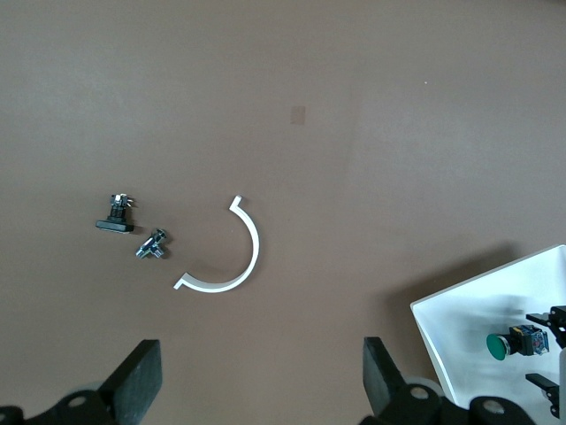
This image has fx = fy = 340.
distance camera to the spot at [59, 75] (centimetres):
56.0
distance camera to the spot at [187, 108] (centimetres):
56.6
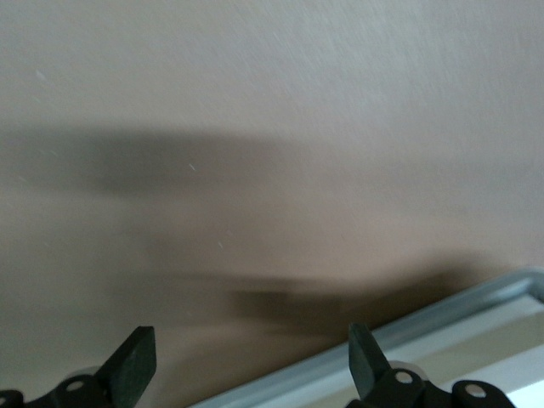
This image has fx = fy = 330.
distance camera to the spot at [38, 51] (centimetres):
14.9
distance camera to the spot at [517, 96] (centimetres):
16.5
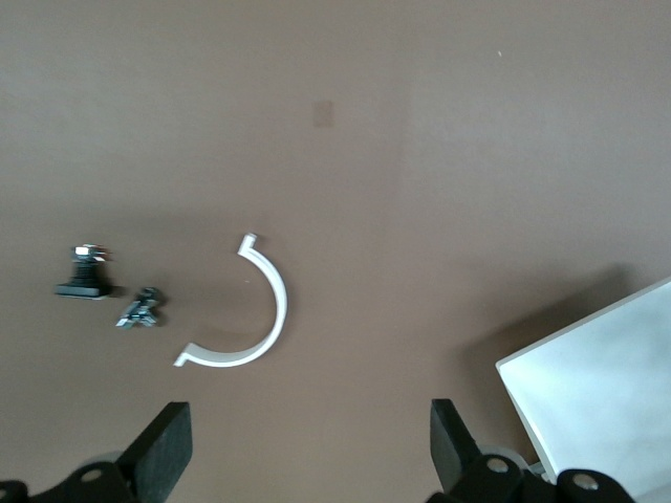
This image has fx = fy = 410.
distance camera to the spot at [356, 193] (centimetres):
49.6
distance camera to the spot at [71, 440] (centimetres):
55.6
